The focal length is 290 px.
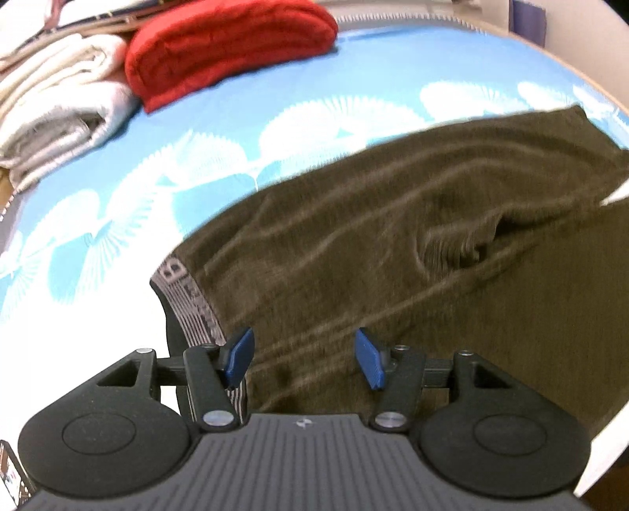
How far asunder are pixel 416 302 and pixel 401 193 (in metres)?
0.16

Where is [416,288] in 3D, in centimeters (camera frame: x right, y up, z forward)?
(9.2, -2.3, 23.3)

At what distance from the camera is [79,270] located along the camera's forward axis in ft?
1.25

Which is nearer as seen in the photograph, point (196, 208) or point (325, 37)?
point (196, 208)

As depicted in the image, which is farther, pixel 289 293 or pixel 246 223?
pixel 246 223

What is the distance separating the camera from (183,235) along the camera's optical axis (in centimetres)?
37.5

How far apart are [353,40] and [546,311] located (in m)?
0.93

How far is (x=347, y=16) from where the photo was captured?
945 mm

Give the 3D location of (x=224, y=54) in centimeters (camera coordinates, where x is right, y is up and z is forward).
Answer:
(-21.6, 54.1, 60.6)

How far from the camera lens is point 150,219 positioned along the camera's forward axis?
1.333 feet

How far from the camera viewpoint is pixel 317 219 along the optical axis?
33.2cm

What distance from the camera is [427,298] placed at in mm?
223

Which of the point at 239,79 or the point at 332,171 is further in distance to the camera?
the point at 239,79

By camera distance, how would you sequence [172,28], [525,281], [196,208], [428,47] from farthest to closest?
1. [428,47]
2. [172,28]
3. [196,208]
4. [525,281]

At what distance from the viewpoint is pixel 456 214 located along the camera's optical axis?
0.28 metres

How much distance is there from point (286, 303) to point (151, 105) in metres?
0.73

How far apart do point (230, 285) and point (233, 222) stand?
0.270 feet

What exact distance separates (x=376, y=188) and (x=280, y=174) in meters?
0.14

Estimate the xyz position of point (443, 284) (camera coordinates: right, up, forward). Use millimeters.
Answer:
(112, -19, 223)

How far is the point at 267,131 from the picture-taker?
480 mm

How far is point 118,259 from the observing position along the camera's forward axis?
37.4cm

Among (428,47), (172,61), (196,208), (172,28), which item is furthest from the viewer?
(428,47)

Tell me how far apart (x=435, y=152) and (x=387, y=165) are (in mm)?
78
